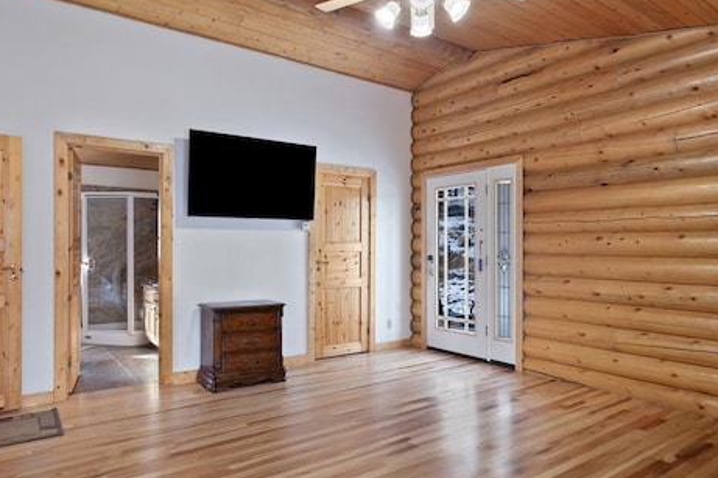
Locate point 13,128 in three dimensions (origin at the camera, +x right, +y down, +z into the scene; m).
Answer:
(-2.68, -0.86, 3.84)

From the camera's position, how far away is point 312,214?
5.37 meters

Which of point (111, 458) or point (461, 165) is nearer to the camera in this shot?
point (111, 458)

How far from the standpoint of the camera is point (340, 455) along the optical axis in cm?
307

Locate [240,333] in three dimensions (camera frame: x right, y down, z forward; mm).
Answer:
(-1064, 850, 4520)

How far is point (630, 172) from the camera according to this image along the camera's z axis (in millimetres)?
4398

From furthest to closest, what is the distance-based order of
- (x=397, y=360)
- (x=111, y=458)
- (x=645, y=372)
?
(x=397, y=360)
(x=645, y=372)
(x=111, y=458)

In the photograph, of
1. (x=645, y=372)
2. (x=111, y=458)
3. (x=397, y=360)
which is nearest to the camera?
(x=111, y=458)

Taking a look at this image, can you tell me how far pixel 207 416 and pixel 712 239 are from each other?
395 cm

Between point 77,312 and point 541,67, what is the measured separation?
488 centimetres

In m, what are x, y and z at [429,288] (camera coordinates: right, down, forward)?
(0.84, 0.60, 6.23)

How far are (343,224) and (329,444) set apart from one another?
3029mm

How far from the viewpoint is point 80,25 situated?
412 centimetres

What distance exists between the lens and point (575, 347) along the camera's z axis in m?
4.76

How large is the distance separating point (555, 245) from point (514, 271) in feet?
1.66

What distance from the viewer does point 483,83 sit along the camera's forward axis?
18.4 ft

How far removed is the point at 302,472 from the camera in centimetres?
284

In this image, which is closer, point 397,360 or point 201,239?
point 201,239

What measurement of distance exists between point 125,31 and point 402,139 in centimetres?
333

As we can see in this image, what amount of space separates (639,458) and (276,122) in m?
4.15

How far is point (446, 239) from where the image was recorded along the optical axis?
603 cm

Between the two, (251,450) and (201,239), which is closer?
(251,450)

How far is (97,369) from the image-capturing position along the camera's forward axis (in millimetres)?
5028
